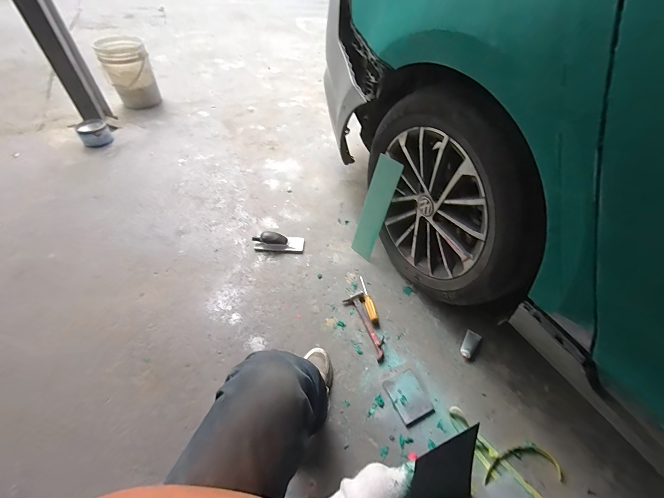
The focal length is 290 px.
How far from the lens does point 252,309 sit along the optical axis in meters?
0.980

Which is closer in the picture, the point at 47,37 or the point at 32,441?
the point at 32,441

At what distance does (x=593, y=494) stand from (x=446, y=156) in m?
0.858

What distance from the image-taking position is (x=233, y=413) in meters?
0.347

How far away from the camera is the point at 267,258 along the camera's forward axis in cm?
112.8

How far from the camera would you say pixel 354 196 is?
138.5cm

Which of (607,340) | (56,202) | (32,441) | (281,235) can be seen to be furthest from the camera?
(56,202)

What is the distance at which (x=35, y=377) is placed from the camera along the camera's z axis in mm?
823

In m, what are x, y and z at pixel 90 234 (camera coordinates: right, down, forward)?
(-0.969, -0.057, 1.162)

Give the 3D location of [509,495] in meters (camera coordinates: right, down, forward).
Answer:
(0.191, 0.266, 0.312)

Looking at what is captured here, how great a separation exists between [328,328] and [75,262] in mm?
974

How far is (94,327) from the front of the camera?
0.927 m

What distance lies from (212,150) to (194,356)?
117.9 centimetres

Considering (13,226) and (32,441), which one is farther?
(13,226)

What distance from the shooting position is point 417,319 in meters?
0.965

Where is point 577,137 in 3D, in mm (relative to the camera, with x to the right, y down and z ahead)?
(382, -173, 450)

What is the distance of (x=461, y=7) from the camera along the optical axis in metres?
0.579

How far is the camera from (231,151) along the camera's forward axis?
1.628 m

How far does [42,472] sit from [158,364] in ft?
1.001

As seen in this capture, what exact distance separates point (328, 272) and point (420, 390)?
494 mm

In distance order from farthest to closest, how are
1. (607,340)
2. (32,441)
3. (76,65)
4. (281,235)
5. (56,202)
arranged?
(76,65), (56,202), (281,235), (32,441), (607,340)

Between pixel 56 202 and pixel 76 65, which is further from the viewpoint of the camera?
pixel 76 65

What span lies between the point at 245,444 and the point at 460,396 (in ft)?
2.199
